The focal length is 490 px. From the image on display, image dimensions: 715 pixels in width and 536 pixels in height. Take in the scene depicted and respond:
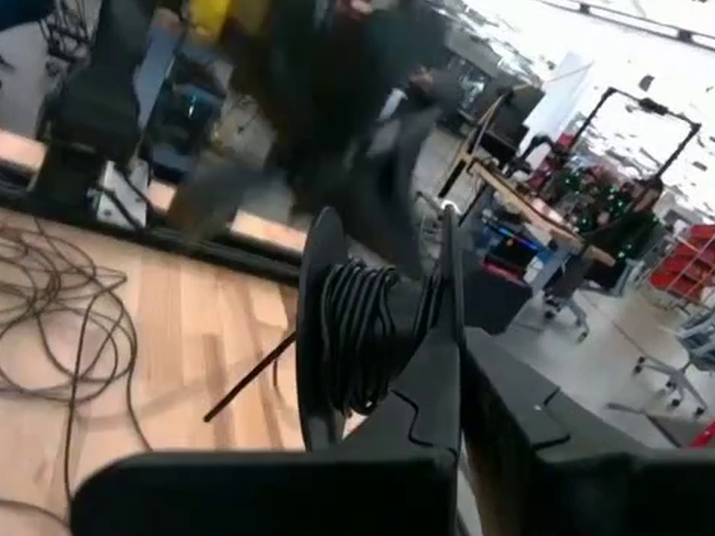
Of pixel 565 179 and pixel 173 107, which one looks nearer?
pixel 173 107

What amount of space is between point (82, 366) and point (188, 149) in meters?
2.337

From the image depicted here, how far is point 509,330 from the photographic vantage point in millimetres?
3370

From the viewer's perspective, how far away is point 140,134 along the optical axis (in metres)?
0.549

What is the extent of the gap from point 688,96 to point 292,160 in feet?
17.768

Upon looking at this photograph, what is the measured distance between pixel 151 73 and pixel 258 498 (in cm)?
215.4

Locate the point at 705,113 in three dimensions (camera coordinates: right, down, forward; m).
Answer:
(3.293, -1.472, 4.282)

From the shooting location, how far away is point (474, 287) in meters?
2.920

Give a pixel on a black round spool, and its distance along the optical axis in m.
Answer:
(355, 333), 0.124 m

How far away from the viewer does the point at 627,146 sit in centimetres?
346.7

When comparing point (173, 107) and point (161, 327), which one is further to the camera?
point (173, 107)

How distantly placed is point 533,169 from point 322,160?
3650 millimetres

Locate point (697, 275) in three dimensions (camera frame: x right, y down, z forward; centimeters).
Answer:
(332.3, 7.4, 443.9)

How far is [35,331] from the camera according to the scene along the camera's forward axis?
0.437 metres

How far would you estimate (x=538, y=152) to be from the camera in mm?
3584

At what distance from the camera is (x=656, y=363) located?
4165 mm

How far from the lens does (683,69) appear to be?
4.289m

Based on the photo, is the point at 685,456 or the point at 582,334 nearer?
the point at 685,456
